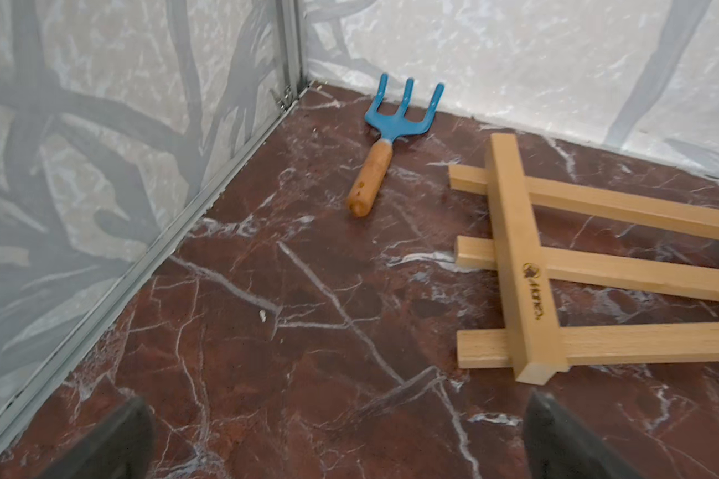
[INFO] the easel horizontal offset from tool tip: Right by 0.112 metres
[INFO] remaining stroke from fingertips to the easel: 0.087 metres
